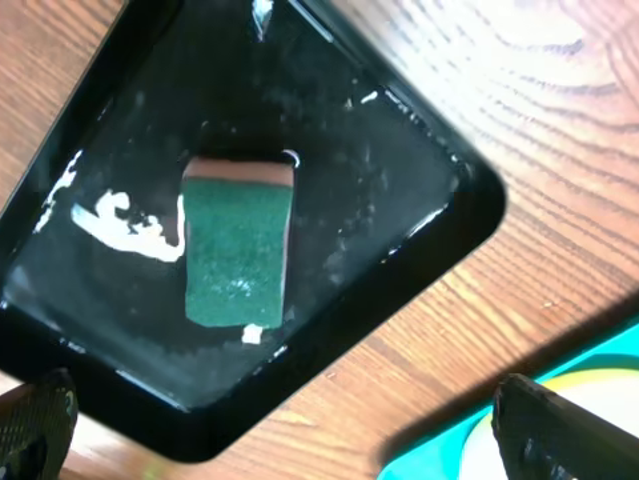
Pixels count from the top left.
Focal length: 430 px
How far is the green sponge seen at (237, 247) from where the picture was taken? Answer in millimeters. 224 mm
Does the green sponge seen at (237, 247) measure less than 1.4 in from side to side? no
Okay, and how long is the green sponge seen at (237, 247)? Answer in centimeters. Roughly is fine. 9 cm
